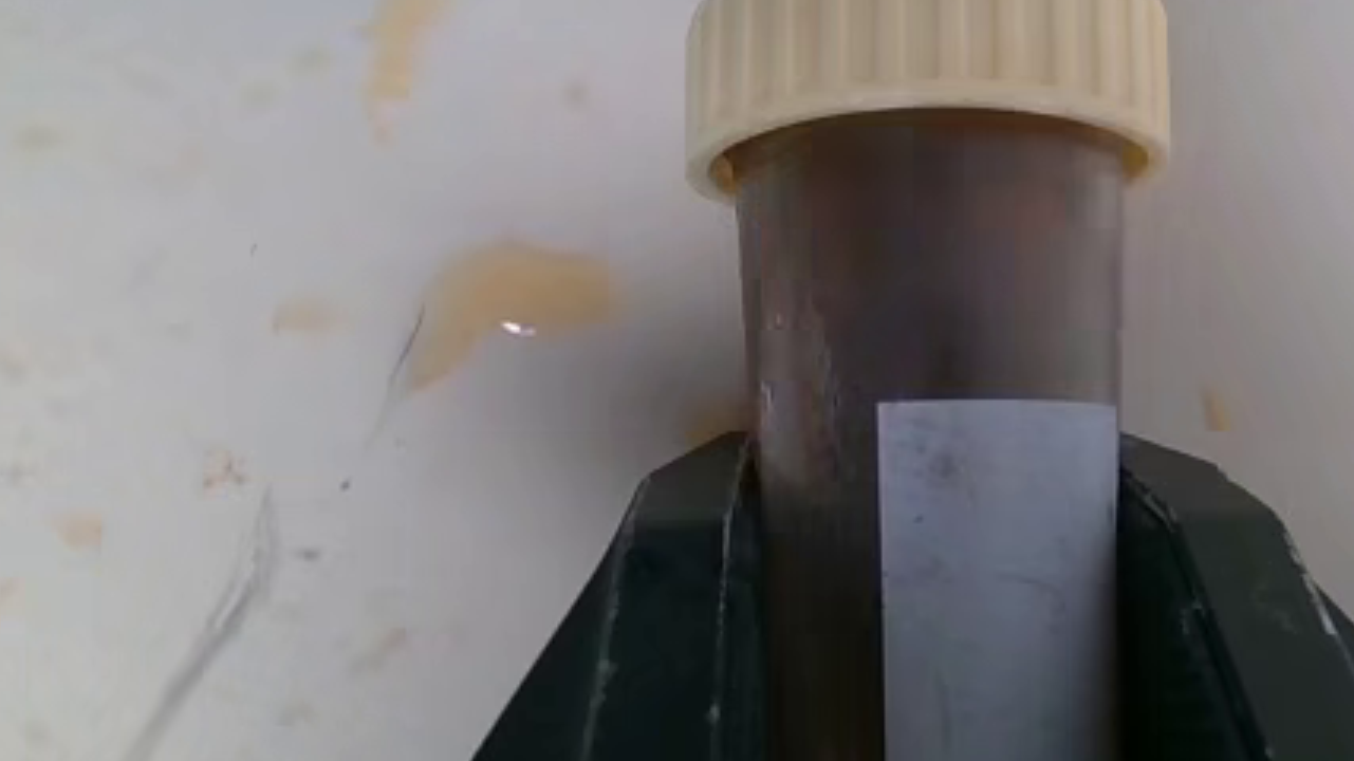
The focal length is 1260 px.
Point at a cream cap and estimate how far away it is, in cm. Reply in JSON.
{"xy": [997, 17], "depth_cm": 7.8}
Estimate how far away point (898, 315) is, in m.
0.078
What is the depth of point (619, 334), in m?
0.108
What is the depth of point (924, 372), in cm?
7.7
